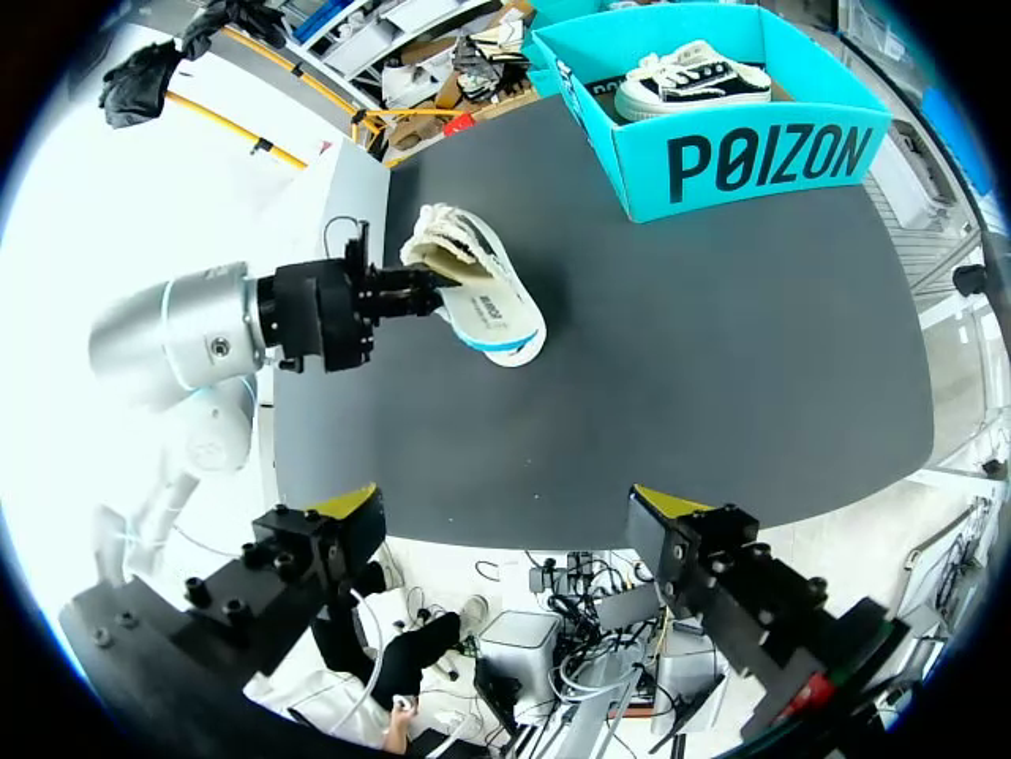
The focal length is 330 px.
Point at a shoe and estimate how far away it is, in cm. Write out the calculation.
Location: (493, 315)
Edges: (440, 309), (510, 260)
Size in the image = √((510 − 440)² + (309 − 260)²) = 85 px
Actual size ≈ 8.4 cm
Distance from the camera = focal length × actual size / size in the image = 330 × 8.4 / 85 = 32.6 cm
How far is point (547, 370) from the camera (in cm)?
36.9
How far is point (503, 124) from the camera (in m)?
0.45
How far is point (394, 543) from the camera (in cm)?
140.3
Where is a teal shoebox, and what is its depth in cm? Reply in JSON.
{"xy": [717, 166], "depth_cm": 23.4}
